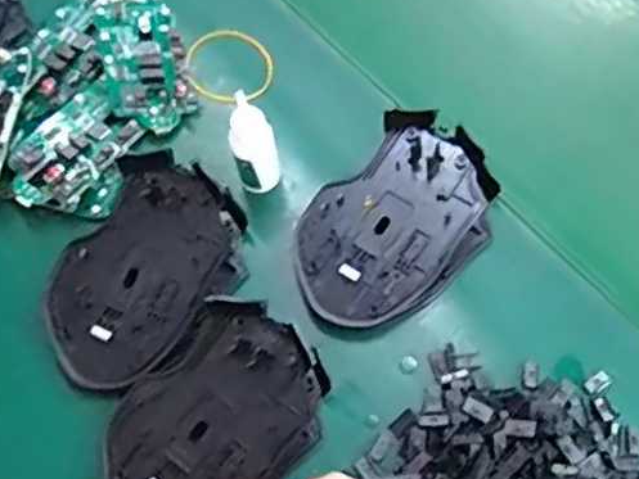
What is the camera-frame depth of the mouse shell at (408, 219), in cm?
38.9
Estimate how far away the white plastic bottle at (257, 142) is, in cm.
38.5
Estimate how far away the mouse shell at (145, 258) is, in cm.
36.8
